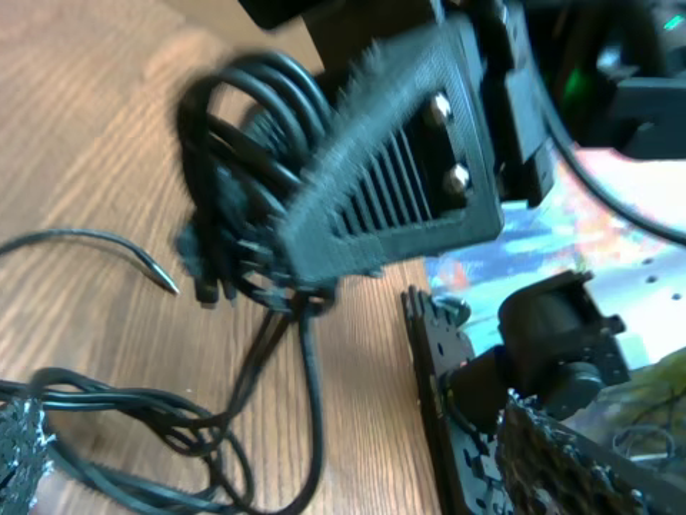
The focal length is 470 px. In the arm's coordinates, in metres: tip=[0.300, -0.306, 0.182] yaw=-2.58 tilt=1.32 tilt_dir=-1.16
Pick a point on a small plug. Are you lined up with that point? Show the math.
Small plug: at (165, 276)
Where the gripper would land if it went straight down: below the image
Gap right in the image ≈ 0.009 m
Gap up in the image ≈ 0.210 m
Image right, in the arm's axes = (cos(yaw), sin(yaw)) = (cos(-2.58), sin(-2.58)) = (-0.846, -0.533)
Image up, in the arm's axes = (-sin(yaw), cos(yaw)) = (0.533, -0.846)
Move = gap right * image right + gap up * image up = 0.009 * (-0.846, -0.533) + 0.210 * (0.533, -0.846) = (0.104, -0.182) m
Goal = tip + move = (0.300, -0.306) + (0.104, -0.182) = (0.404, -0.488) m
Distance to move = sqrt(0.104^2 + (-0.182)^2) = 0.210 m
Lined up (within 0.02 m)? 0.210 >= 0.02, so no
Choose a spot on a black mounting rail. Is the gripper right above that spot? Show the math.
Black mounting rail: at (442, 386)
Where the gripper would land if it went straight down: below the image
Gap right in the image ≈ 0.276 m
Gap up in the image ≈ 0.187 m
Image right, in the arm's axes = (cos(yaw), sin(yaw)) = (cos(-2.58), sin(-2.58)) = (-0.846, -0.533)
Image up, in the arm's axes = (-sin(yaw), cos(yaw)) = (0.533, -0.846)
Move = gap right * image right + gap up * image up = 0.276 * (-0.846, -0.533) + 0.187 * (0.533, -0.846) = (-0.134, -0.305) m
Goal = tip + move = (0.300, -0.306) + (-0.134, -0.305) = (0.166, -0.611) m
Distance to move = sqrt((-0.134)^2 + (-0.305)^2) = 0.333 m
Lined up (within 0.02 m)? 0.333 >= 0.02, so no
